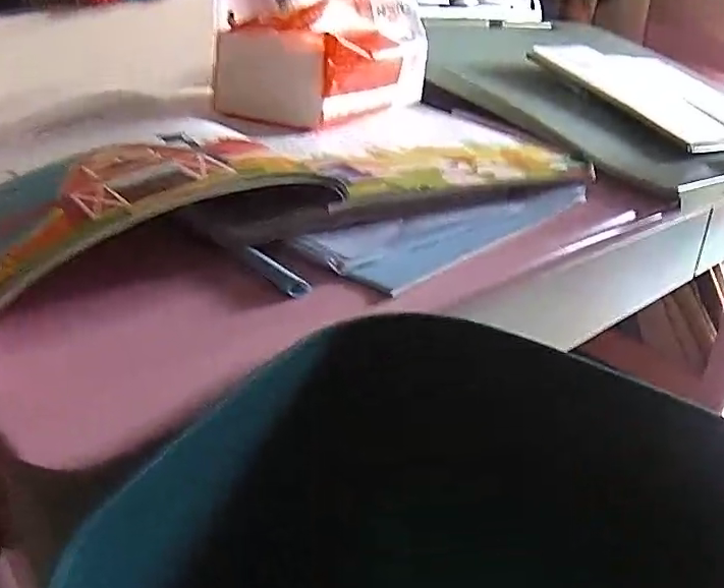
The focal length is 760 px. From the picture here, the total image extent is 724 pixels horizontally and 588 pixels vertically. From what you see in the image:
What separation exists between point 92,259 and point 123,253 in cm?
1.5

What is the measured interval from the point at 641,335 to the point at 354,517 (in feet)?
3.718

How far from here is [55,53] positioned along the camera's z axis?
519 millimetres

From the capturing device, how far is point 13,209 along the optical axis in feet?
1.051

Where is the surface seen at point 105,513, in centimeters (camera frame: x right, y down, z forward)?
(-7.0, 5.6, 19.1)

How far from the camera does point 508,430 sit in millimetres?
312

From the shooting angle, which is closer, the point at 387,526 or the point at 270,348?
the point at 270,348

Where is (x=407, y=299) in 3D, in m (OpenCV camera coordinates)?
(0.020, 0.002, 0.332)

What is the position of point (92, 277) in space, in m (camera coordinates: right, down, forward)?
(-0.117, -0.010, 0.319)

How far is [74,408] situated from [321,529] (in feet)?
0.410

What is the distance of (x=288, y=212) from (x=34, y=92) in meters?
0.294

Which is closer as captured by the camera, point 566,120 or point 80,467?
point 80,467

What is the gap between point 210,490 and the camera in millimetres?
248

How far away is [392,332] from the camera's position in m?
0.304

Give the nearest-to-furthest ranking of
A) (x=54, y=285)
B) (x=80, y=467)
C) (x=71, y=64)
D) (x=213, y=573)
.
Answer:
1. (x=80, y=467)
2. (x=213, y=573)
3. (x=54, y=285)
4. (x=71, y=64)

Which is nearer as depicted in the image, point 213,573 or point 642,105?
point 213,573

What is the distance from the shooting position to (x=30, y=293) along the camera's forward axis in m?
0.303

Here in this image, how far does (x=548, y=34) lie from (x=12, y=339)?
2.383ft

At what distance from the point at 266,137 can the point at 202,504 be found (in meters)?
0.265

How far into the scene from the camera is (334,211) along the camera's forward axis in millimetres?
356

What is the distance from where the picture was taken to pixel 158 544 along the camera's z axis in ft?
0.730

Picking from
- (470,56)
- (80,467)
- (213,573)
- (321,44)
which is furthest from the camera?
(470,56)

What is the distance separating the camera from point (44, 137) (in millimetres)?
419
